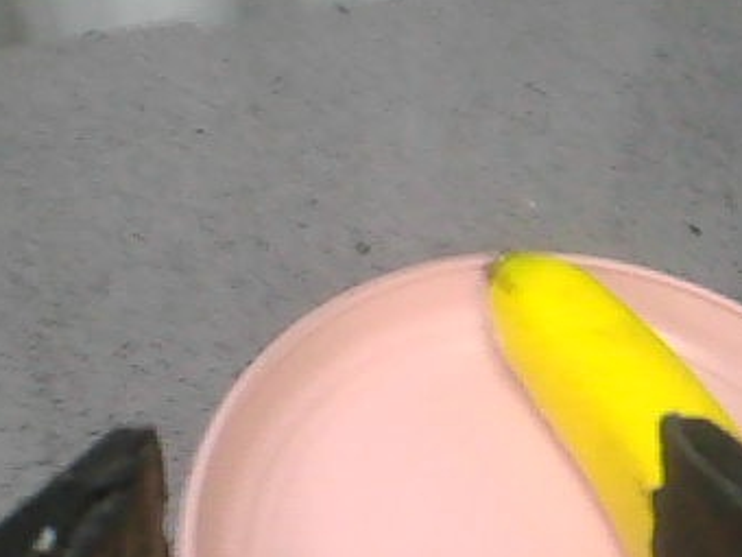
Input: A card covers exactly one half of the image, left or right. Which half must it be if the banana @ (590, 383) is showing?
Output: Left.
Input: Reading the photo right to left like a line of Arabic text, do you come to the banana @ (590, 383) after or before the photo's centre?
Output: Before.
